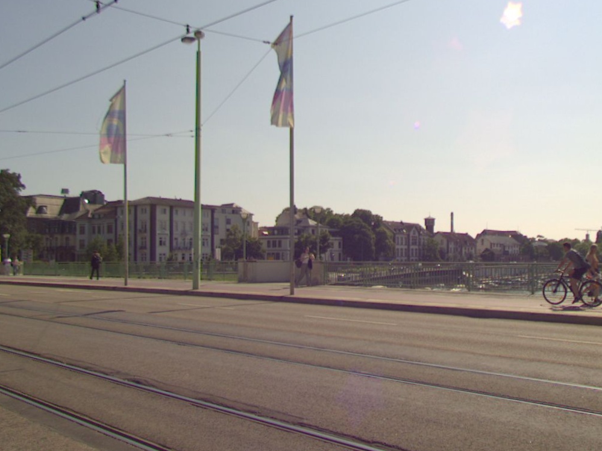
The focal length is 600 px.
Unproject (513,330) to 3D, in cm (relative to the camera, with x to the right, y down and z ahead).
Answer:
(452, 218, 1234)

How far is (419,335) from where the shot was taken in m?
11.7

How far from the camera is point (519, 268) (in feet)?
66.5

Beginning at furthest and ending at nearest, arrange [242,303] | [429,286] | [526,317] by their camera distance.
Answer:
[429,286], [242,303], [526,317]

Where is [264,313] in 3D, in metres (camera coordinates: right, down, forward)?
(-1.00, 2.43, 17.16)

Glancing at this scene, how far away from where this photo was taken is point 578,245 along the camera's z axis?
51.5ft

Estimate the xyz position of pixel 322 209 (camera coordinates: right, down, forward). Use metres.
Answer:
(1.02, -0.69, 27.29)

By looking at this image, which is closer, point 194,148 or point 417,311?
point 417,311

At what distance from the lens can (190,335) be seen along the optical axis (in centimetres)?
1101

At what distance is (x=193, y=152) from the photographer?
1031 inches

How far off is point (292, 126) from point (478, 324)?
35.9ft

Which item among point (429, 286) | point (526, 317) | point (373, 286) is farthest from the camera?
point (373, 286)

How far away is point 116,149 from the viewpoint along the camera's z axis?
3036 cm

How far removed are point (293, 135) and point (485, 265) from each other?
8.31 meters

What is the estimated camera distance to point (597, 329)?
41.5 feet

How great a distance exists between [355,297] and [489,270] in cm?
498

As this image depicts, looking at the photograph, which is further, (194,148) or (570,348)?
(194,148)

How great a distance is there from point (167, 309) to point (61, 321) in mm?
5008

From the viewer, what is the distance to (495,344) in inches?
400

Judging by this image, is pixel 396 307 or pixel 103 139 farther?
pixel 103 139

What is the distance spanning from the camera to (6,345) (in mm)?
10098

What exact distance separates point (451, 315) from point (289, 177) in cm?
830

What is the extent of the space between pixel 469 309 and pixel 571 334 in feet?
14.1
